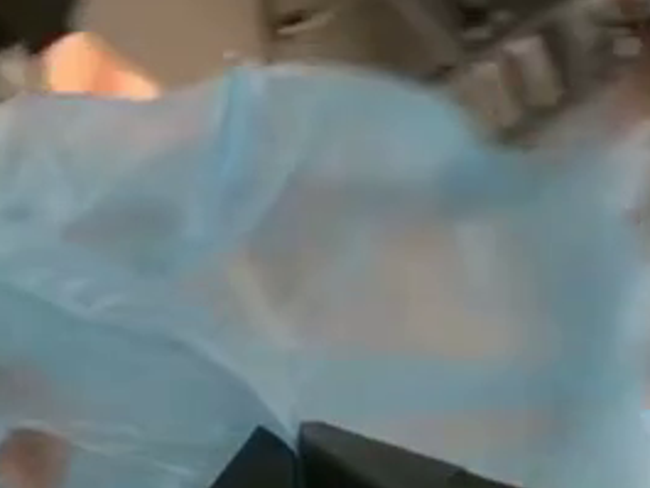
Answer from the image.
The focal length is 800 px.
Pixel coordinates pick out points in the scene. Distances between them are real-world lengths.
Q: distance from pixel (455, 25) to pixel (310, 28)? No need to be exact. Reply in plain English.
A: distance from pixel (455, 25) to pixel (310, 28) is roughly 0.7 m
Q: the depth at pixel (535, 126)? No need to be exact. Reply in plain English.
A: The z-distance from the camera to pixel (535, 126) is 3.6 m.
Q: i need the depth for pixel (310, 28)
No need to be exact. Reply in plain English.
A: Seen from the camera, pixel (310, 28) lies at a depth of 3.1 m.
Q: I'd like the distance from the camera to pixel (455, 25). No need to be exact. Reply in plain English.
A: From the viewpoint of this photo, pixel (455, 25) is 3.4 m away.
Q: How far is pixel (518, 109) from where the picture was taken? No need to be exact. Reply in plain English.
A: The z-distance from the camera to pixel (518, 109) is 3.7 m.
